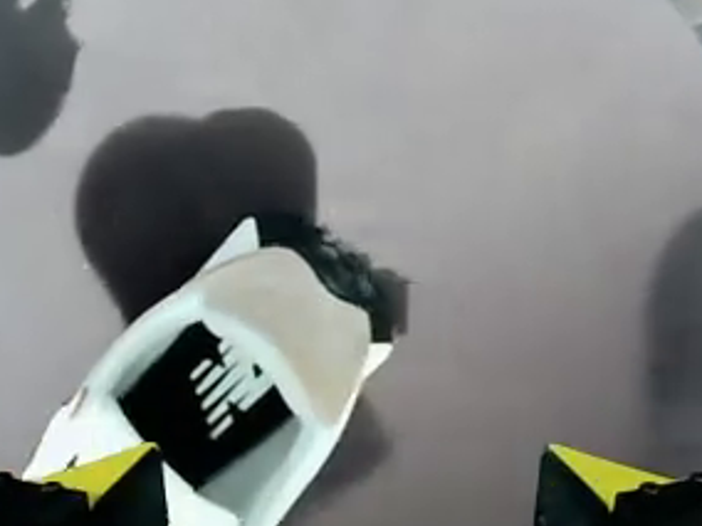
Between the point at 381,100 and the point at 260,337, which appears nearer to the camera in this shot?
the point at 260,337

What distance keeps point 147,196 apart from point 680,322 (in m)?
0.308

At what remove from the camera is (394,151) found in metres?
0.254

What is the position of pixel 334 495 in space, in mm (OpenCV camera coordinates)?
(-9, 126, 265)

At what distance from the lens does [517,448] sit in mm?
266

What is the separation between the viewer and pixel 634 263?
0.261 metres

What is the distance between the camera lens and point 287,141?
0.829ft

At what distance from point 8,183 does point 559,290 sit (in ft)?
1.020

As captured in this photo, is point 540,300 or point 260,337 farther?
point 540,300

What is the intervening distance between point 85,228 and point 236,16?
138mm

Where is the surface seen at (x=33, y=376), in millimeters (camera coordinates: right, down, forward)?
(-183, 66, 256)

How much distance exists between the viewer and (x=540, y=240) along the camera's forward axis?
259 mm

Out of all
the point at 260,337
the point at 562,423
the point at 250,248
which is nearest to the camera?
the point at 260,337

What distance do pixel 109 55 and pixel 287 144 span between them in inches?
4.48

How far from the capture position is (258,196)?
0.833 ft

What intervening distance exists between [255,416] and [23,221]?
6.75 inches

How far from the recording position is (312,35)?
24.9 centimetres

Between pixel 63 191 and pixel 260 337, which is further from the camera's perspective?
pixel 63 191

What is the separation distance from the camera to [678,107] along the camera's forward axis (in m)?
0.256

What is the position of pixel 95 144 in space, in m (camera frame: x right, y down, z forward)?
(-0.136, -0.063, 0.250)

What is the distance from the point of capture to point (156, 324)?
0.174 meters

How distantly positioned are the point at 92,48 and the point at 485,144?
219mm

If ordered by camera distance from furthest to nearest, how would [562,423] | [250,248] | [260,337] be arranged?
[562,423], [250,248], [260,337]
